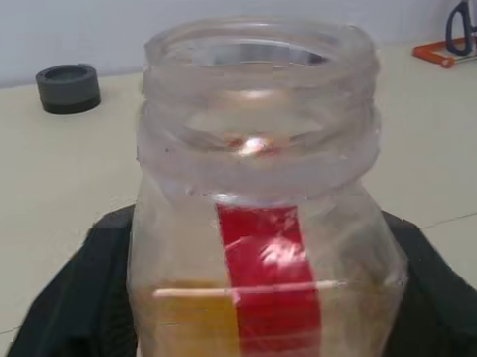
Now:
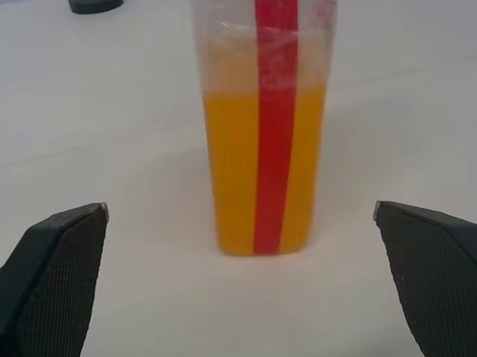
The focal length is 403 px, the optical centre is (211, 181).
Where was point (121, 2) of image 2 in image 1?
[99, 102]
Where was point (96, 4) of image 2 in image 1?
[71, 105]
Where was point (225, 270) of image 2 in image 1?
out of view
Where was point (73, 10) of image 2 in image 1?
[45, 109]
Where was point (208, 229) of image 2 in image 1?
out of view
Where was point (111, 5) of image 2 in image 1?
[88, 105]
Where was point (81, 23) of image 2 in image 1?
[51, 127]
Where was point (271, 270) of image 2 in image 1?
out of view
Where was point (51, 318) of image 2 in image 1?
on the gripper
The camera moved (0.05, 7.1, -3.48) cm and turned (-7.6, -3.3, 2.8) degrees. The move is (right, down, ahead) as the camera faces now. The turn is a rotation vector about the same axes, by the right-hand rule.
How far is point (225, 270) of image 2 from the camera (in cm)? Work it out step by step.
Same point in image 1: out of view, so can't triangulate
Depth by eye ≈ 17.0 cm
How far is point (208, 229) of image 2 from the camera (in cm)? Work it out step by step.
Same point in image 1: out of view, so can't triangulate
Depth by eye ≈ 18.8 cm
